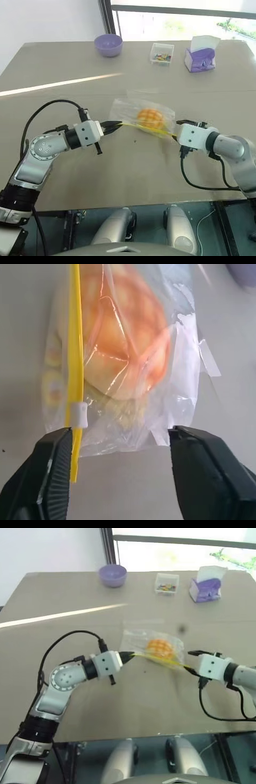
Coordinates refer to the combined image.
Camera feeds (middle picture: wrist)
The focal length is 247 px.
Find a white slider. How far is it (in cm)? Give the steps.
Position in the image: (77, 414)
Edges: (78, 402), (78, 428)
Apparent size = 428 - 402 = 26 px
Real size ≈ 1.1 cm
Distance from the camera = focal length * real size / apparent size = 247 * 1.1 / 26 = 10.5 cm
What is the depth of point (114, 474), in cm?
14.4
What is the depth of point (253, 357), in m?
0.391
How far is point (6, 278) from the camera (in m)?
0.149
